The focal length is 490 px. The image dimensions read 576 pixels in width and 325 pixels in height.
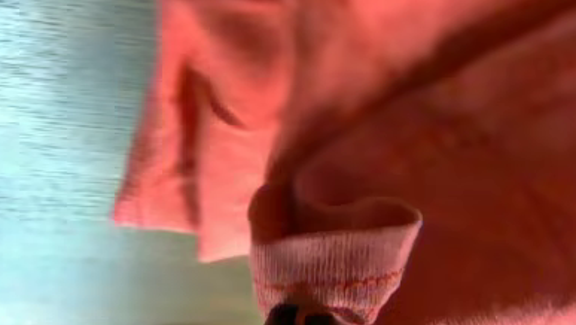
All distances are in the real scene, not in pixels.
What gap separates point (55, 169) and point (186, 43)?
93mm

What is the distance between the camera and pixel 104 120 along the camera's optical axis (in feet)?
0.560

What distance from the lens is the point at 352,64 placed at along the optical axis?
0.143m

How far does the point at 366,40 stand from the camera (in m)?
0.138

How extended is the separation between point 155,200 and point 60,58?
0.062 meters

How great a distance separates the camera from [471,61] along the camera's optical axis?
14.4 cm

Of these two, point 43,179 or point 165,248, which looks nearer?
point 43,179

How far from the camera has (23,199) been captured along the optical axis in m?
0.212

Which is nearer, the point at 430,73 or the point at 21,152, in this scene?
the point at 430,73

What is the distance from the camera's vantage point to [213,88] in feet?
0.484

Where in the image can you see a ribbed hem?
[335,266]

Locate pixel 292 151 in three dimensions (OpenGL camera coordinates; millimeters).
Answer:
(2, 4, -162)

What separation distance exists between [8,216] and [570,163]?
9.30 inches

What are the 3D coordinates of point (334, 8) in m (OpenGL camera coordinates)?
(0.012, 0.041, -0.129)

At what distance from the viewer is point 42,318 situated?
327 mm

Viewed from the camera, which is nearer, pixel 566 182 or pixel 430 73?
pixel 430 73

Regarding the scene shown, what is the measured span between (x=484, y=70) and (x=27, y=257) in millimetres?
236

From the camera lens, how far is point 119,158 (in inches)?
7.39
